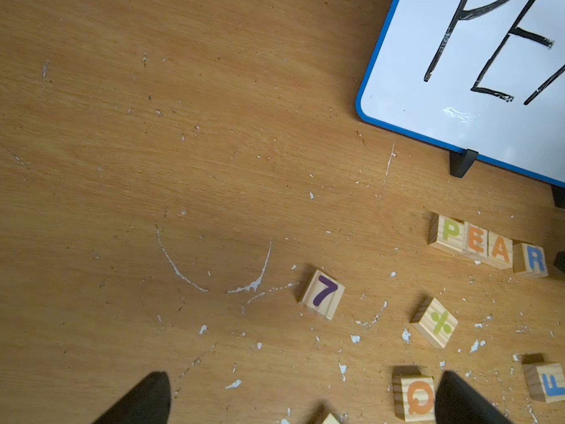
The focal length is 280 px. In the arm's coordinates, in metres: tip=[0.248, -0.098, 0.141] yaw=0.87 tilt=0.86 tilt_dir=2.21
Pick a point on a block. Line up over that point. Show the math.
Block: at (433, 321)
Where the gripper would land: (248, 358)
Gap right in the picture ≈ 0.164 m
Gap up in the picture ≈ 0.026 m
Picture right, in the arm's axes = (cos(yaw), sin(yaw)) = (cos(0.87), sin(0.87)) = (0.645, 0.764)
Picture up, in the arm's axes = (-sin(yaw), cos(yaw)) = (-0.764, 0.645)
Move = gap right × picture right + gap up × picture up = 0.164 × (0.645, 0.764) + 0.026 × (-0.764, 0.645) = (0.086, 0.142) m
Target = tip + move = (0.248, -0.098) + (0.086, 0.142) = (0.334, 0.044) m
Length of the move = √(0.086² + 0.142²) = 0.166 m
Lined up before the move (within 0.02 m)? 0.166 ≥ 0.02, so no
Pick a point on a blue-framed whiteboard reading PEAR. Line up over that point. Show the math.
Blue-framed whiteboard reading PEAR: at (532, 72)
Where the gripper would land: (248, 358)
Gap right in the picture ≈ 0.247 m
Gap up in the picture ≈ 0.235 m
Picture right, in the arm's axes = (cos(yaw), sin(yaw)) = (cos(0.87), sin(0.87)) = (0.645, 0.764)
Picture up, in the arm's axes = (-sin(yaw), cos(yaw)) = (-0.764, 0.645)
Move = gap right × picture right + gap up × picture up = 0.247 × (0.645, 0.764) + 0.235 × (-0.764, 0.645) = (-0.020, 0.340) m
Target = tip + move = (0.248, -0.098) + (-0.020, 0.340) = (0.228, 0.242) m
Length of the move = √((-0.020)² + 0.340²) = 0.341 m
Lined up before the move (within 0.02 m)? 0.341 ≥ 0.02, so no
